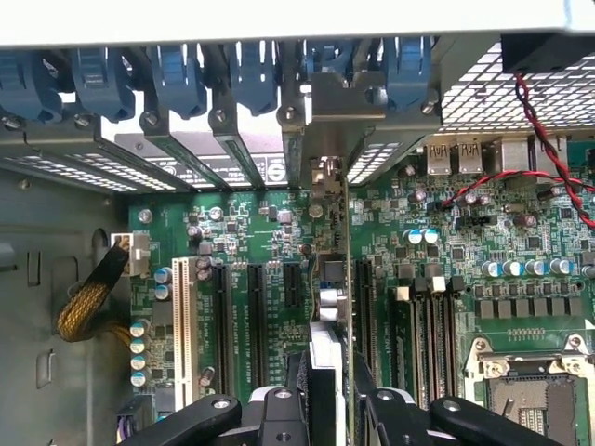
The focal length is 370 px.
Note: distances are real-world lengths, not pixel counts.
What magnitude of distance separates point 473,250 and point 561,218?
5.7 cm

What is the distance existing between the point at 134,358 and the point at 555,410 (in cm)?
24.4

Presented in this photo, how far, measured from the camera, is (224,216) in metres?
0.217

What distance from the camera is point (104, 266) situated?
0.514 ft

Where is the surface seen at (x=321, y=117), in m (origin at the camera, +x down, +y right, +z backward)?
(-0.031, 0.007, -0.103)

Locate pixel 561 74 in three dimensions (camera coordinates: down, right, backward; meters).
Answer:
(-0.051, 0.088, -0.121)

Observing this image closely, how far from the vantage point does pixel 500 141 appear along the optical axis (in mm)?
190

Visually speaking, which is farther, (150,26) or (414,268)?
(414,268)

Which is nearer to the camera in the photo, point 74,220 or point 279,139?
point 279,139

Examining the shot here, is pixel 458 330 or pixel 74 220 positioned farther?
pixel 458 330

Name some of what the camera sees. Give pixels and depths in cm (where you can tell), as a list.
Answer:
- gpu [327,308]
- blue retaining clips [177,75]: 9.2 cm

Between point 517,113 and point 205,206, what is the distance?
0.544ft

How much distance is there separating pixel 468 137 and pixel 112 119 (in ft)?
0.549

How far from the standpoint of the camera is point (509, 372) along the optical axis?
0.687ft

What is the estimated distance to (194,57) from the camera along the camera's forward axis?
0.307 ft

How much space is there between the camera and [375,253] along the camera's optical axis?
8.50 inches

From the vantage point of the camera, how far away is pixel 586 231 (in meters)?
0.216

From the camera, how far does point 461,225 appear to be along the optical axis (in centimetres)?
21.5
